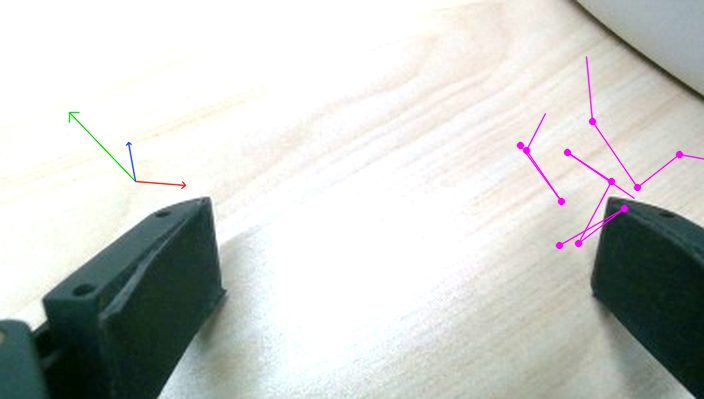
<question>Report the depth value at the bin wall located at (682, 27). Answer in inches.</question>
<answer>4.6 in</answer>
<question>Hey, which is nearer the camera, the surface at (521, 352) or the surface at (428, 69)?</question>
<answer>the surface at (521, 352)</answer>
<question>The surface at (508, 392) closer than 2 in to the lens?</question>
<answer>no</answer>
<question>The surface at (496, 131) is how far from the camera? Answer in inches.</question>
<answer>4.8 in</answer>
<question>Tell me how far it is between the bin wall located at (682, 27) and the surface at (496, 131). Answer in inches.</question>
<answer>2.5 in</answer>
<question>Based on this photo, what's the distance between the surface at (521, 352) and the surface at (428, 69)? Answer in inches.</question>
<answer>3.5 in</answer>
